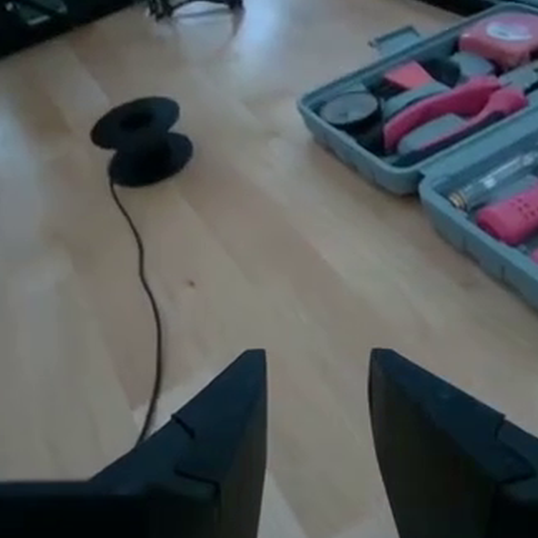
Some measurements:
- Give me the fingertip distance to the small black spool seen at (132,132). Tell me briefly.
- Right now, the small black spool seen at (132,132) is 31.8 cm from the gripper tips.
